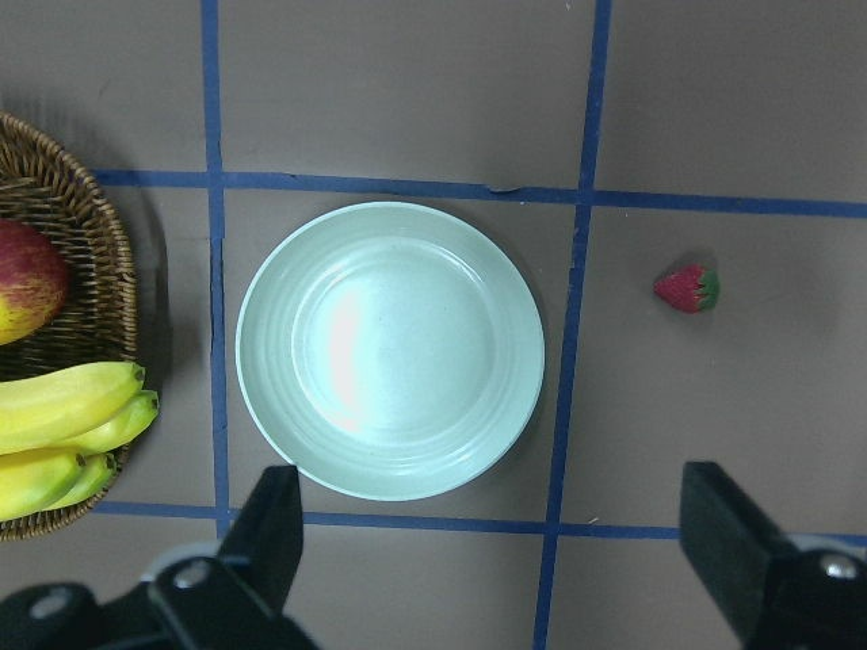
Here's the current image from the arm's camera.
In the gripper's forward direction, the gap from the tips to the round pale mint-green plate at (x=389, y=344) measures 10 in.
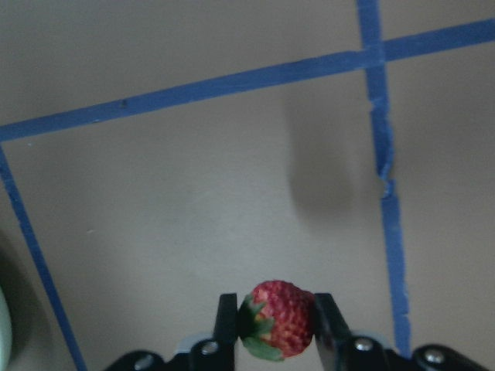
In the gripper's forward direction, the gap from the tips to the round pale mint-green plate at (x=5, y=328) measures 3 in.
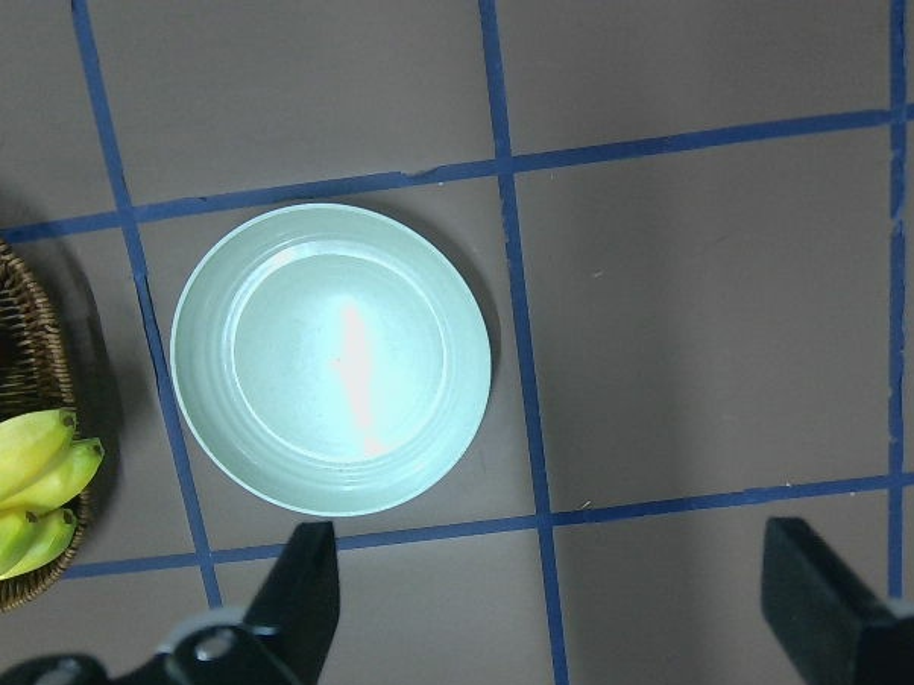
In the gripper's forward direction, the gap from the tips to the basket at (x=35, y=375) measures 11 in.
